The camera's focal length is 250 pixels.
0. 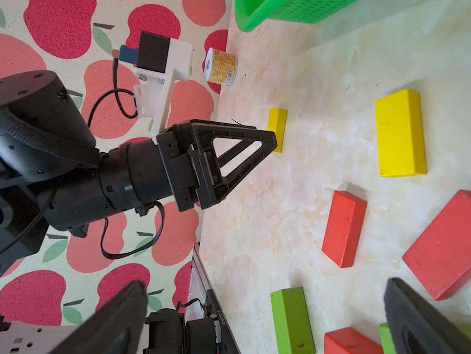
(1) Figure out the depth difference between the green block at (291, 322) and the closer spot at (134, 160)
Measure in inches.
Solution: 2.4
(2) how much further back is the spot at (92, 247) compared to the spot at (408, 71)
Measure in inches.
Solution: 21.9
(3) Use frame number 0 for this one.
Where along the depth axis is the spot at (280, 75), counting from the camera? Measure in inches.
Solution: 15.0
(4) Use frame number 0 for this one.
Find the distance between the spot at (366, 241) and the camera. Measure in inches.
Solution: 8.5
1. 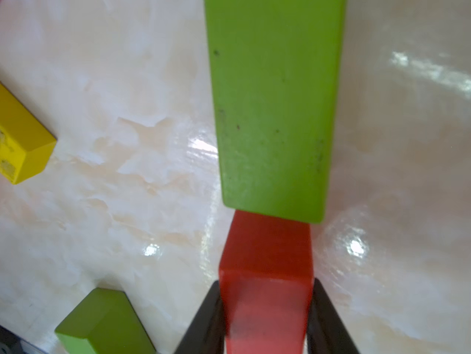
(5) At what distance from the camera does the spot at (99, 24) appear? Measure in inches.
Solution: 4.0
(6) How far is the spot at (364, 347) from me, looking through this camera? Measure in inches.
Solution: 5.0
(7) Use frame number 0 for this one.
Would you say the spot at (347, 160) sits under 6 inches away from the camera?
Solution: no
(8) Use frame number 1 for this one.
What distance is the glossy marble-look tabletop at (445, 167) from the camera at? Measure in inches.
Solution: 3.0
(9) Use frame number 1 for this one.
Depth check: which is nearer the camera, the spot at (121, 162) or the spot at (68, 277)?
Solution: spot at (121, 162)
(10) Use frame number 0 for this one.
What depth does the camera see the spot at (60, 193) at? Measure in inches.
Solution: 8.5
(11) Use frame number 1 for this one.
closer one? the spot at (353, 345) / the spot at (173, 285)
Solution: spot at (353, 345)
